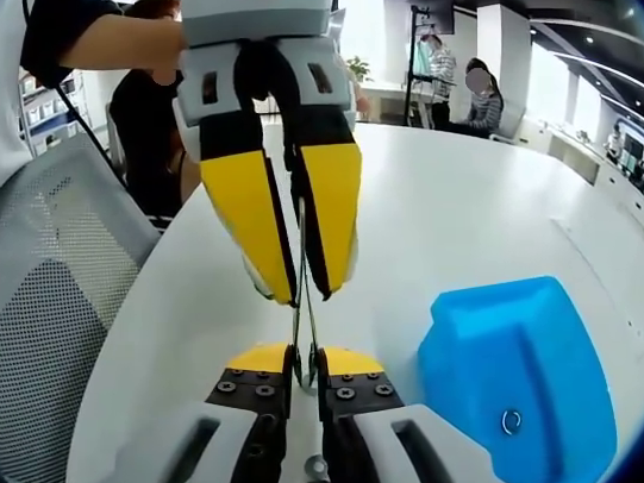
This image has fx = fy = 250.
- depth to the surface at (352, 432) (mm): 52
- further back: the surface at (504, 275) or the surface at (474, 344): surface at (504, 275)
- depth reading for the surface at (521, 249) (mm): 238
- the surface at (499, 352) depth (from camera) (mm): 142
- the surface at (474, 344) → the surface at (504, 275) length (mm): 102
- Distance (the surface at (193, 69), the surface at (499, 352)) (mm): 261
